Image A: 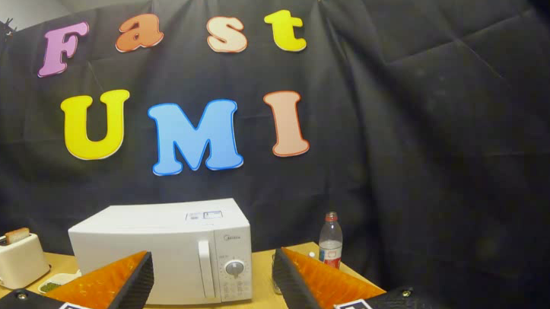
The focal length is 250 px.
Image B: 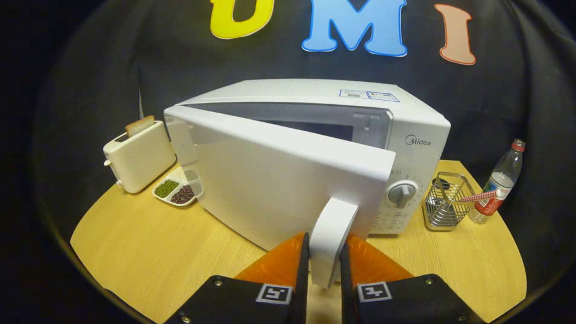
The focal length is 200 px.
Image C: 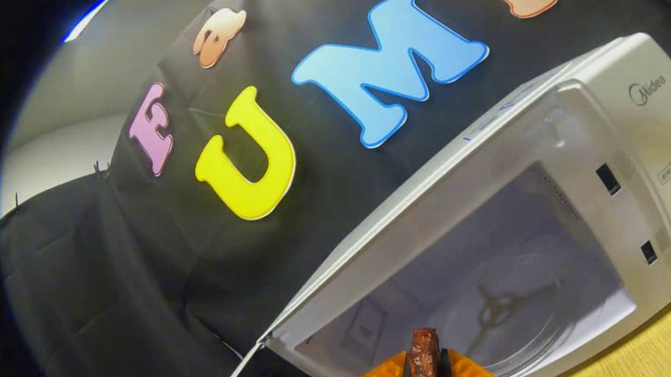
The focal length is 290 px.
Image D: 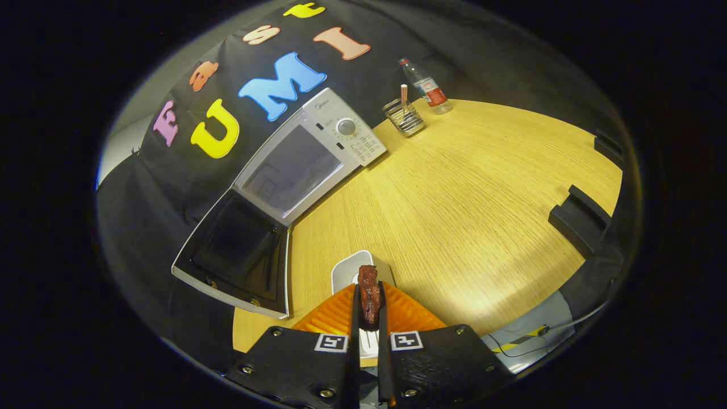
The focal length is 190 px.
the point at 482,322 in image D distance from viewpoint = 12.7cm
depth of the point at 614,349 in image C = 12.4cm
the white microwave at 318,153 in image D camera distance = 42.8cm
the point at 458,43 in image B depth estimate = 34.7cm
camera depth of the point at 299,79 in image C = 65.1cm
